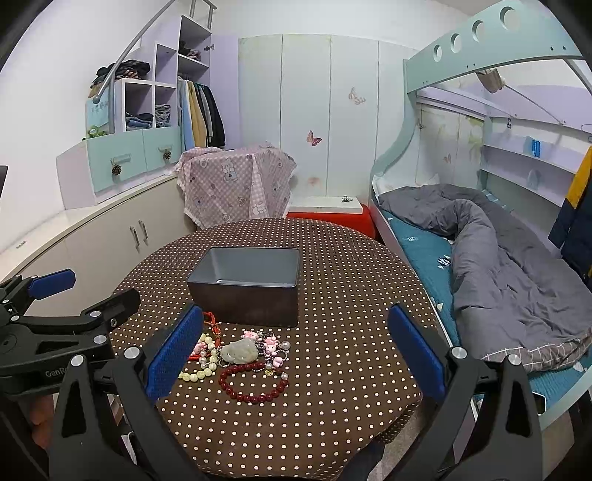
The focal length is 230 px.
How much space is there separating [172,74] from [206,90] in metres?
0.349

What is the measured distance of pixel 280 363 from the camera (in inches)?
8.79

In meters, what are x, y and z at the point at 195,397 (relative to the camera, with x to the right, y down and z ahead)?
(-0.106, 0.166, 0.184)

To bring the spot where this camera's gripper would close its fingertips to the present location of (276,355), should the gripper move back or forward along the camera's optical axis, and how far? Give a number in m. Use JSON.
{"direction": "forward", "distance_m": 0.114}

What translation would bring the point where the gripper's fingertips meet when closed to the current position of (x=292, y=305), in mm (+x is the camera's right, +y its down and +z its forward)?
(-4, 39, 137)

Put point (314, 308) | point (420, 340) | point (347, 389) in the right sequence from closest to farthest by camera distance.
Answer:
point (420, 340) < point (347, 389) < point (314, 308)

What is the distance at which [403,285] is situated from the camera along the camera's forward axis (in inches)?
13.93

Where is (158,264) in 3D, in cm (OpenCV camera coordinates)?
(-28.4, 4.8, 41.7)

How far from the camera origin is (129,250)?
803 mm

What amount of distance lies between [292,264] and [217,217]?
104.8 centimetres

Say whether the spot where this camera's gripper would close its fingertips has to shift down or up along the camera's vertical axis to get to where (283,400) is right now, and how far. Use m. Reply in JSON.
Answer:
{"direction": "down", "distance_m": 0.124}

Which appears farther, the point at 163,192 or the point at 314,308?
the point at 163,192

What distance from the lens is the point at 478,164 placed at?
152.3 centimetres

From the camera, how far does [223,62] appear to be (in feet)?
4.452

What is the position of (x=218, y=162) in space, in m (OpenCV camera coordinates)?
(-0.421, -0.434, 1.154)

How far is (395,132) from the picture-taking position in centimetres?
157.8

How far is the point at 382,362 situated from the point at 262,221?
470 millimetres

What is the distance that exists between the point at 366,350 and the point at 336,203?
154.1cm

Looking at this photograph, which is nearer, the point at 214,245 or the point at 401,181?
the point at 214,245

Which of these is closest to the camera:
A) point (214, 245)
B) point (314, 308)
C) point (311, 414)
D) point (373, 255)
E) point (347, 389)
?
point (311, 414)

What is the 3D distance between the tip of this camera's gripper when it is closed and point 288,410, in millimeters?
139

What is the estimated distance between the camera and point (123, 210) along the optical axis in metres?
0.764

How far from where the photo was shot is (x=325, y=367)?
0.746 feet

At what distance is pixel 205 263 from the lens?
32.2cm

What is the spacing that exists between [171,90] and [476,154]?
2.484 meters

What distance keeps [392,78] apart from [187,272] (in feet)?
6.365

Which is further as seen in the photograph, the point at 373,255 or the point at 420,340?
the point at 373,255
